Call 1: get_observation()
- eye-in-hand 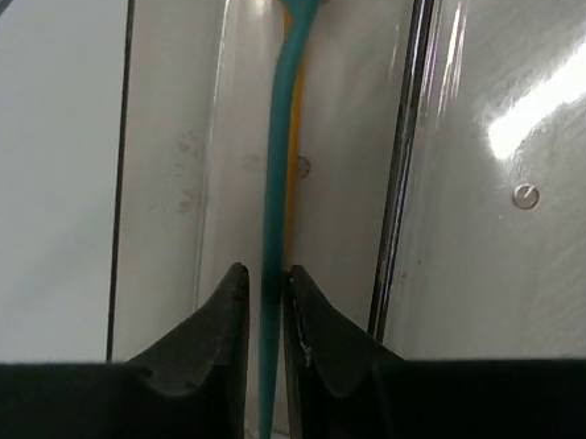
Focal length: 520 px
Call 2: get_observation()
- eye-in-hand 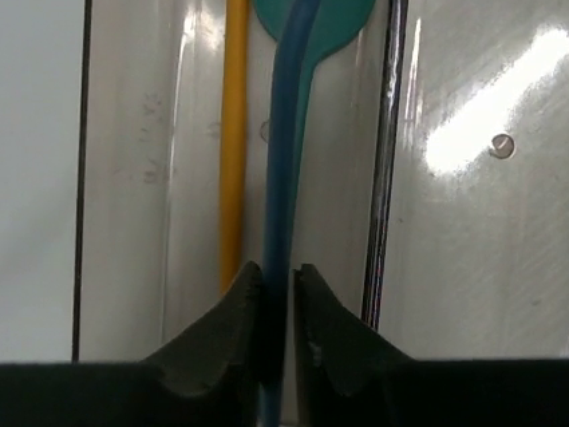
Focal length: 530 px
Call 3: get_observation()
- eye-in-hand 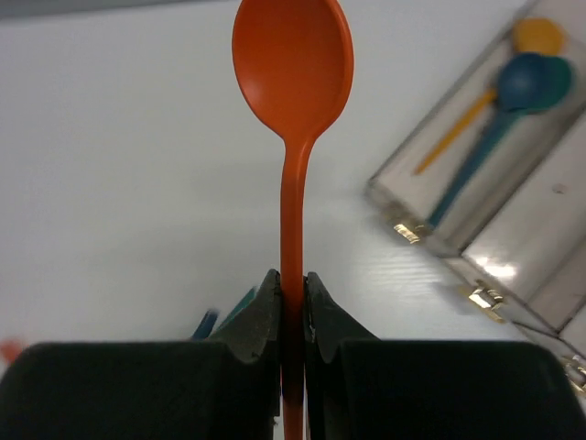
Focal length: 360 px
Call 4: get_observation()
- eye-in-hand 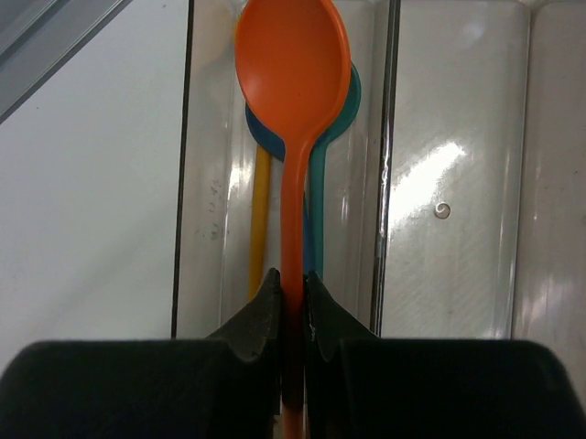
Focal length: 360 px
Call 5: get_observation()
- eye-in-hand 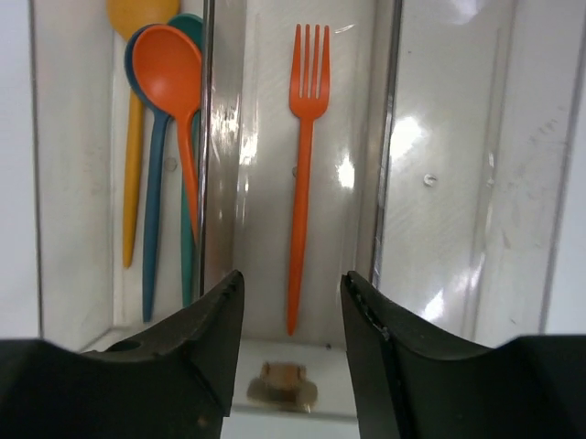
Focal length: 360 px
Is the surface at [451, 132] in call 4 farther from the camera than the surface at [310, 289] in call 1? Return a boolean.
true

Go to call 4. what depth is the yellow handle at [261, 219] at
18.9 cm

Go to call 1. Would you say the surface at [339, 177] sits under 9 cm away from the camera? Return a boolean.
false

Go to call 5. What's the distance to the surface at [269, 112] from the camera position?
21.4 cm

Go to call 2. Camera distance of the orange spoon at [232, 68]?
17.7 cm

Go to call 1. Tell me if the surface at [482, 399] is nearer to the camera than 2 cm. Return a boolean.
false

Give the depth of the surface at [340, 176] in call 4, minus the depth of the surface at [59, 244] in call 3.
-14.6 cm

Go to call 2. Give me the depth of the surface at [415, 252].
18.2 cm

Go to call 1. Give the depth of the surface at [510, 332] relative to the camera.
18.1 cm

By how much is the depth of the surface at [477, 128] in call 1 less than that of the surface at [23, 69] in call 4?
4.0 cm

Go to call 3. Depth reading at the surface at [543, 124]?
30.2 cm

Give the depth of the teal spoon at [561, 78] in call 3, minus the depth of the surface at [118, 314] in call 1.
6.4 cm

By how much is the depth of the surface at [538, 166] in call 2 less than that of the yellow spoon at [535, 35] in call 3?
12.5 cm

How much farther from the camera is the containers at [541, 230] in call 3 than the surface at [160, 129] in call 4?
9.2 cm

